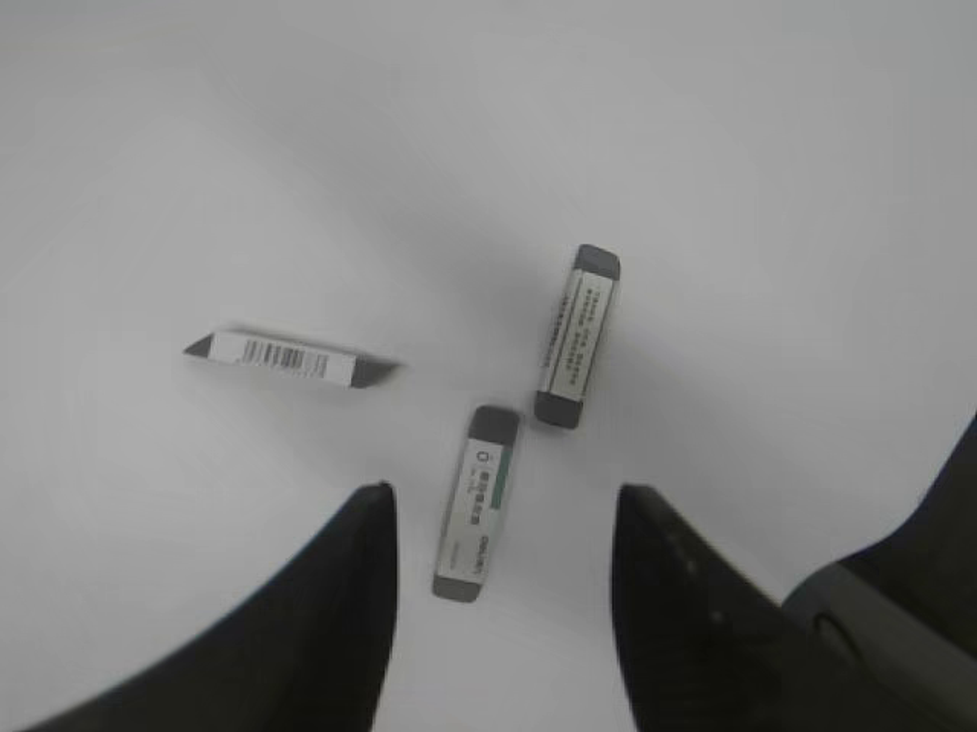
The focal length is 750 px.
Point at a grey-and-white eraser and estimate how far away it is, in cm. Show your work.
Pixel: (596, 273)
Endpoints: (552, 423), (601, 249)
Span in pixels = √((601 − 552)² + (423 − 249)²) = 181 px
Real span ≈ 6.5 cm
Distance = focal length × real span ÷ span in pixels = 750 × 6.5 ÷ 181 = 26.9 cm
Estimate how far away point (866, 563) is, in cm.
28.0
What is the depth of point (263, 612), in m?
0.081
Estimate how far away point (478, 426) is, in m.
0.254
